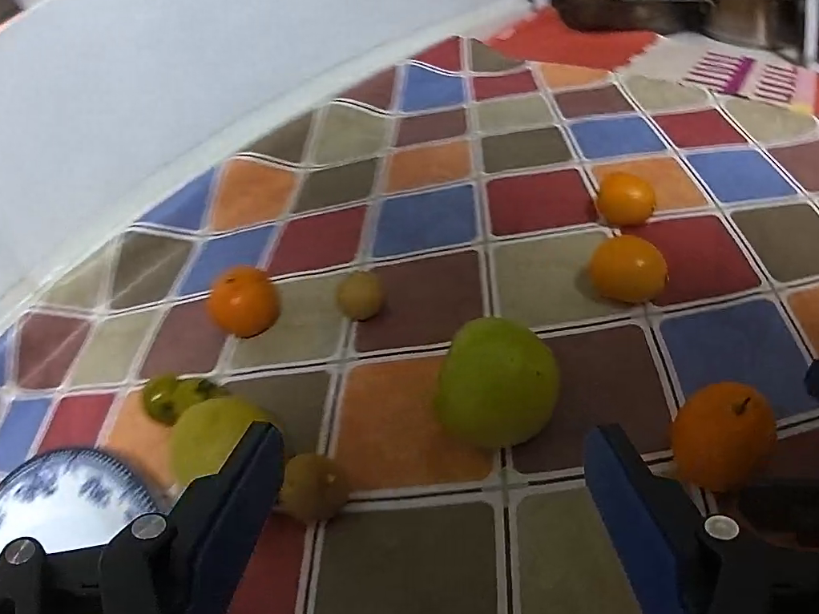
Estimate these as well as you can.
Side to side, the width of the big green fruit at pixel (498, 379) is about 4.5 centimetres.
The camera sees the big green fruit at pixel (498, 379) at a depth of 17.0 centimetres.
The distance between the camera and the blue-and-white plate comes out to 20.0 centimetres.
The vector from the yellow-green fruit at pixel (208, 430) to the blue-and-white plate at pixel (66, 498) has a length of 13.2 centimetres.
